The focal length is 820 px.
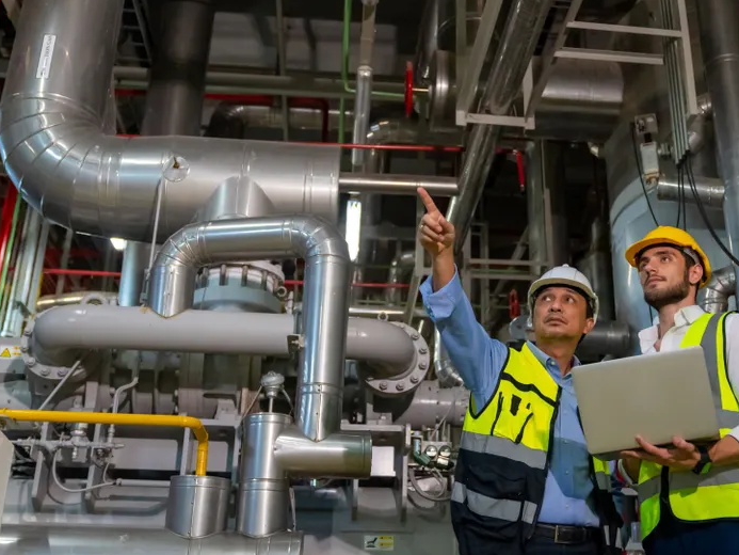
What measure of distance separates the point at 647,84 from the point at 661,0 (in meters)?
0.70

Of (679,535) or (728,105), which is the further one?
(728,105)

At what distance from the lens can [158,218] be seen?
13.4 feet

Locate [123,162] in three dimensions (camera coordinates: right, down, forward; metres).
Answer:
(-1.17, -0.55, 4.11)

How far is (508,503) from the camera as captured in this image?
2110mm

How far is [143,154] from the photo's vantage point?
4.14 m

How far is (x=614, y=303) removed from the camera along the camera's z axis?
569 centimetres

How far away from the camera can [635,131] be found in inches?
189

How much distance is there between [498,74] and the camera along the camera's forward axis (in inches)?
163

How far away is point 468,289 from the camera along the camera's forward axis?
6141 mm

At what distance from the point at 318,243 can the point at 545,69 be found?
1.65 meters

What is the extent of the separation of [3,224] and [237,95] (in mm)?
2062

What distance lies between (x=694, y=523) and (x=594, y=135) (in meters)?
3.87

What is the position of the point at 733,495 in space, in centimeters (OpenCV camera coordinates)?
(86, 52, 187)

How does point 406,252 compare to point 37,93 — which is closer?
point 37,93

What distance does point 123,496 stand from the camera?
11.3 feet

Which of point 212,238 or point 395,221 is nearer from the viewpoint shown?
point 212,238

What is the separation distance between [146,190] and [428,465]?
1.89 m

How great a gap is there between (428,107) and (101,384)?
2871mm

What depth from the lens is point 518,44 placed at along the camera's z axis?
3.87 m

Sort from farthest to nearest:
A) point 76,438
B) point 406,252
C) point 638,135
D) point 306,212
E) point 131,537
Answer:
point 406,252
point 638,135
point 306,212
point 76,438
point 131,537

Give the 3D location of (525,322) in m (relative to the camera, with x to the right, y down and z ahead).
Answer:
(0.92, 0.27, 4.80)

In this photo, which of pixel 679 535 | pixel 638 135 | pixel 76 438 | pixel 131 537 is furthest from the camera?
pixel 638 135
